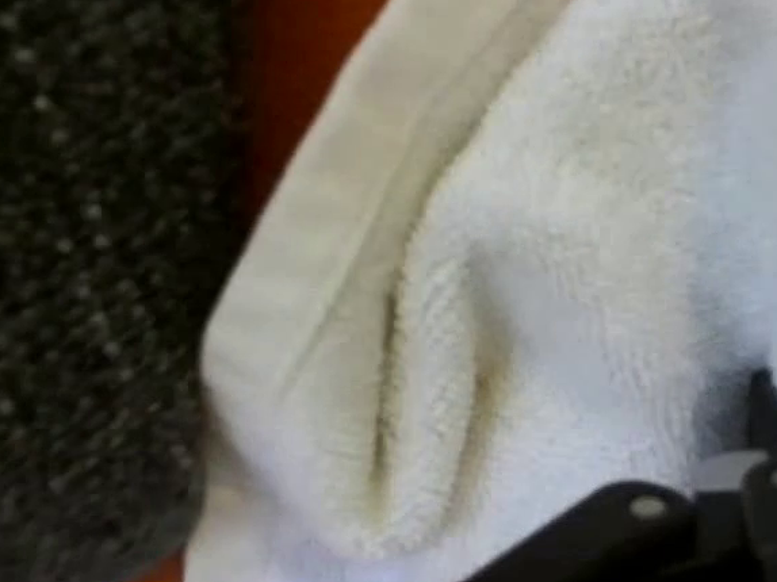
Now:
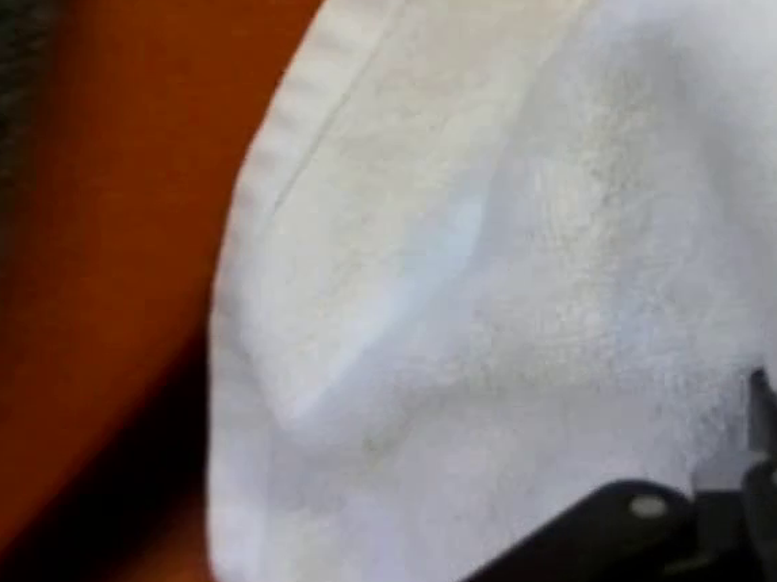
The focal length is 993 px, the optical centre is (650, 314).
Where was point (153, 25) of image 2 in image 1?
out of view
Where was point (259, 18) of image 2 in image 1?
out of view
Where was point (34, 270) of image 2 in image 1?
[295, 122]
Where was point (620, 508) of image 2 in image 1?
on the gripper
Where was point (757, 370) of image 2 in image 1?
moved
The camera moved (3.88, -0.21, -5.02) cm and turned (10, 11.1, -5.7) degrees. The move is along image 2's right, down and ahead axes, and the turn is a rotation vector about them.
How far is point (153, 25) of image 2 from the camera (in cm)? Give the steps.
Match in image 1: out of view, so can't triangulate
Depth by eye ≈ 20.6 cm
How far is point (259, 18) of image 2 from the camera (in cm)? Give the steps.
Match in image 1: out of view, so can't triangulate
Depth by eye ≈ 21.3 cm
